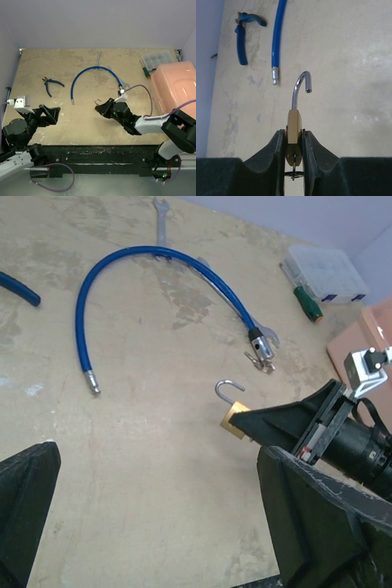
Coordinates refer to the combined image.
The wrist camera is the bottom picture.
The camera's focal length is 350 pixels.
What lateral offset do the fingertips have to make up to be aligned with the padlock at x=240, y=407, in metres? right by 0.085
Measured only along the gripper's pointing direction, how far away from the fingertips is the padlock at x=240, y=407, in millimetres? 187
